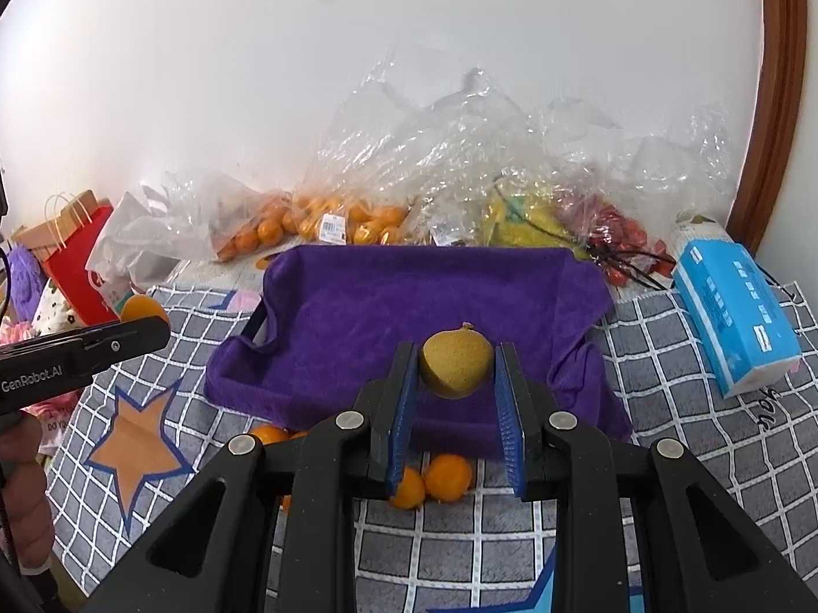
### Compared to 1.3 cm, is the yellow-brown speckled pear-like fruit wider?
yes

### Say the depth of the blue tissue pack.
22.3 cm

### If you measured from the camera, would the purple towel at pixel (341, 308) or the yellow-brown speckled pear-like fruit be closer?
the yellow-brown speckled pear-like fruit

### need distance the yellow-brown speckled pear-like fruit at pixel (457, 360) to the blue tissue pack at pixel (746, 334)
27.0 cm

